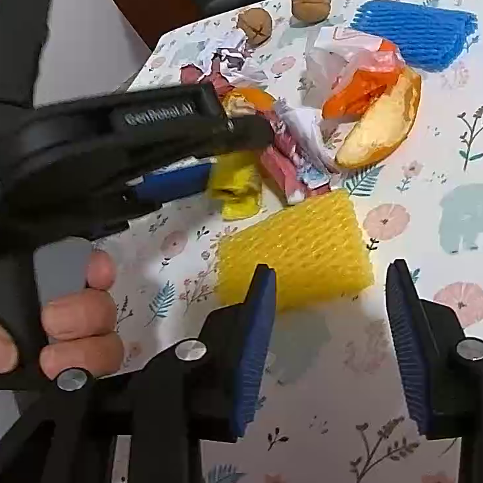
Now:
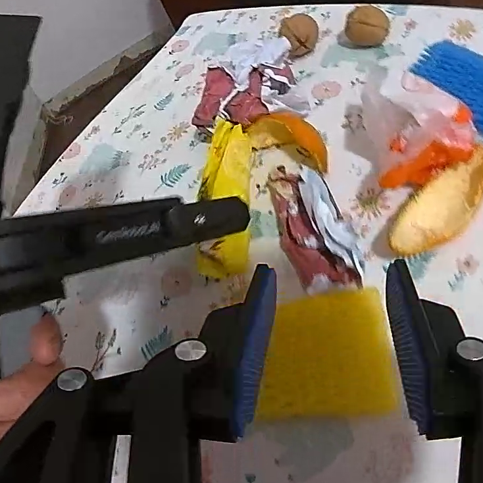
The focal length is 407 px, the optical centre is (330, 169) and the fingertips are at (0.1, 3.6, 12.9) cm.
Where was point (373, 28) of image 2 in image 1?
[316, 5]
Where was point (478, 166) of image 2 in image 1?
[408, 87]
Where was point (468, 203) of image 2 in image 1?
[405, 118]
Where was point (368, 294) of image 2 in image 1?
[333, 199]
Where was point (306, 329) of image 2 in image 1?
[287, 238]
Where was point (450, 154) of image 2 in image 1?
[379, 81]
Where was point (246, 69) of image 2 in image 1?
[209, 57]
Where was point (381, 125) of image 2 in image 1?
[324, 75]
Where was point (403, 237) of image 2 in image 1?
[350, 156]
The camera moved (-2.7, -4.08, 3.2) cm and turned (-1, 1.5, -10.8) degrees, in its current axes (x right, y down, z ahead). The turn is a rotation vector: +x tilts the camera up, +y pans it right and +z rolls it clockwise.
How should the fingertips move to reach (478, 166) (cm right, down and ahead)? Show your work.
Match in image 1: (408, 87)
Lens distortion: small
Without the rotation = (408, 87) rotated by (1, -1.5, 10.8) degrees = (412, 95)
Shift in y = 95 - 166 = -71 px
Pixels from centre = 95 - 169 = -74 px
Depth = (focal length * move down - pixels from centre * move ahead) / shift = (407 * (-4.08) - (-74) * 3.2) / (-71) = (-1660.56 - (-236.8)) / (-71) = -1423.76 / (-71) = 20.1 cm
Right of the camera ~ 7.7 cm
Down from the camera ~ -0.1 cm
Offset = (right, down, depth) - fingertips = (7.7, -0.1, 20.1) - (0.1, 3.6, 12.9) = (7.6, -3.7, 7.2) cm
Would closing now pinch that exact spot? no
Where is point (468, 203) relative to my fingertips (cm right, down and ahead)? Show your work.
Match in image 1: (405, 118)
Lens distortion: small
Without the rotation = (405, 118) rotated by (1, -1.5, 10.8) degrees = (403, 125)
Shift in y = 125 - 203 = -78 px
Pixels from centre = 125 - 169 = -44 px
Depth = (focal length * move down - pixels from centre * move ahead) / shift = (407 * (-4.08) - (-44) * 3.2) / (-78) = (-1660.56 - (-140.8)) / (-78) = -1519.76 / (-78) = 19.5 cm
Right of the camera ~ 7.0 cm
Down from the camera ~ 1.7 cm
Offset = (right, down, depth) - fingertips = (7.0, 1.7, 19.5) - (0.1, 3.6, 12.9) = (6.9, -1.9, 6.6) cm
Would closing now pinch that exact spot? no
